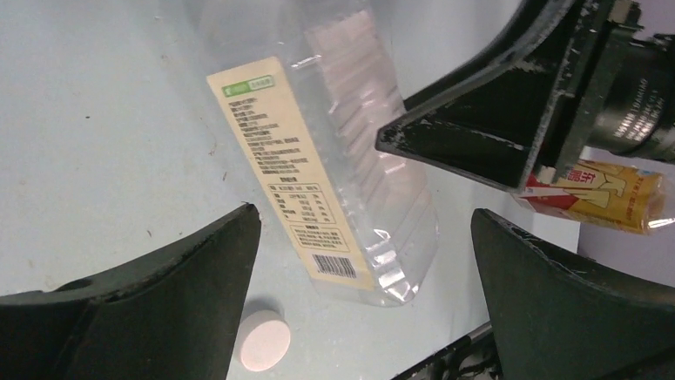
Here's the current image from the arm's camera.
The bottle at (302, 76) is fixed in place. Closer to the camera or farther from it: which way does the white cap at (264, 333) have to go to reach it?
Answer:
Closer.
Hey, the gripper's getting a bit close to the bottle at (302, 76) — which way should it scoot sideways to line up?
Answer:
Left.
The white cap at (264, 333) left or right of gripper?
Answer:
Left.
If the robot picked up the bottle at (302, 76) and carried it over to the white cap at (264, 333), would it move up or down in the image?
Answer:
Down.
